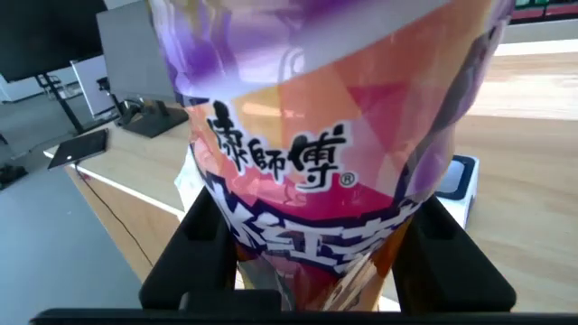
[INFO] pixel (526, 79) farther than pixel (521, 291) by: 20.1 centimeters
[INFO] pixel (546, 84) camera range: 47.8 centimeters
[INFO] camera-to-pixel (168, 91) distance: 74.0 centimeters
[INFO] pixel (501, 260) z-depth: 32.0 centimeters
